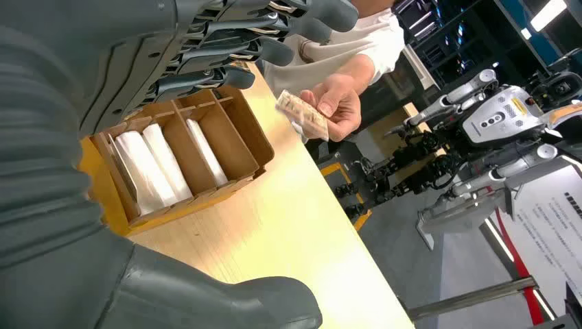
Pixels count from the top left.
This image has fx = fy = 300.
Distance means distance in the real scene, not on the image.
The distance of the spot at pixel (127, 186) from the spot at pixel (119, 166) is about 2 cm.
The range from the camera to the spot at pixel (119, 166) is 27 cm.
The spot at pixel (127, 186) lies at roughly 27 cm from the camera.
